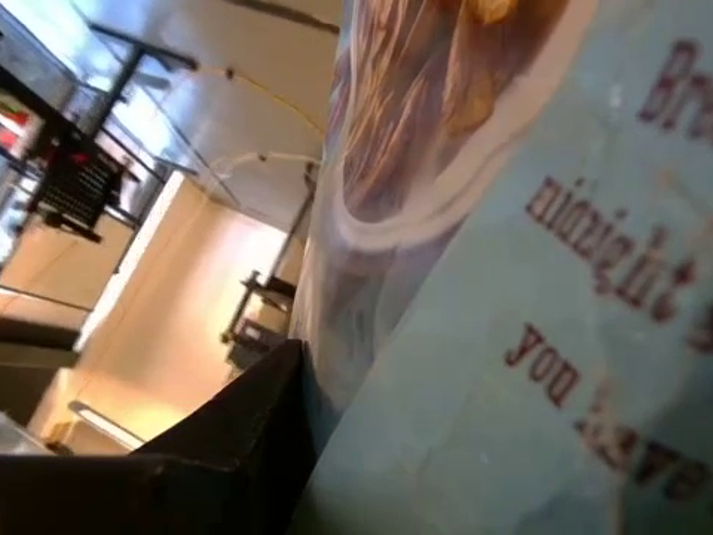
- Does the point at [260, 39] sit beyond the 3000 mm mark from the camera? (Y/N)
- N
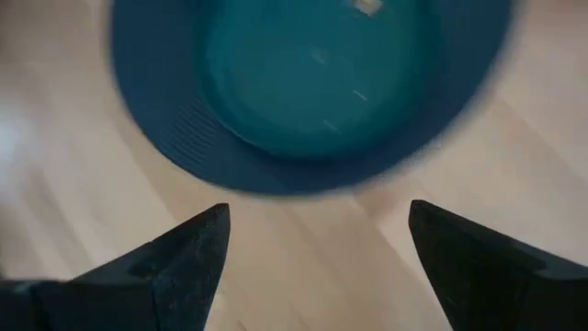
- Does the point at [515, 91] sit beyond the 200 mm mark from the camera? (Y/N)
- Y
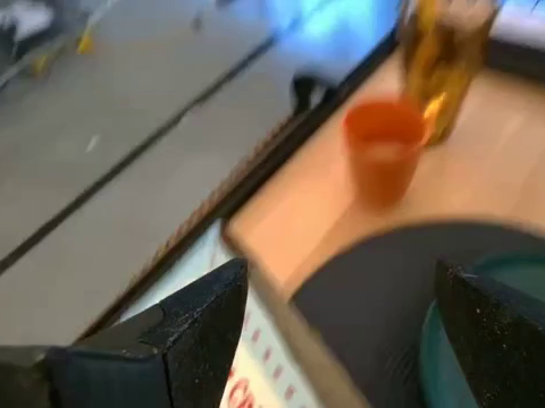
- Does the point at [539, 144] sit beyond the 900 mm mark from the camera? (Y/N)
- N
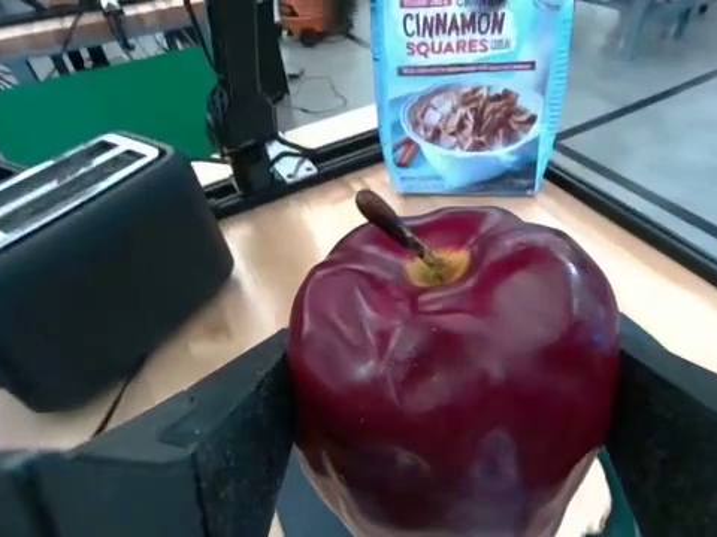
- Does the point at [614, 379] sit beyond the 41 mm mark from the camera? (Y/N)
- Y
